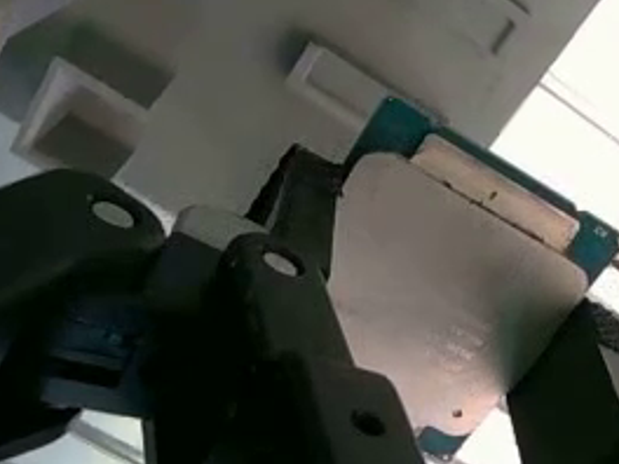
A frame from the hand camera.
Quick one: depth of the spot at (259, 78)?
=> Looks like 13.2 inches.
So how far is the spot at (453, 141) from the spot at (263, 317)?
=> Straight line: 2.2 inches.
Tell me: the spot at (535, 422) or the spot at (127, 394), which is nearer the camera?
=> Should be the spot at (127, 394).
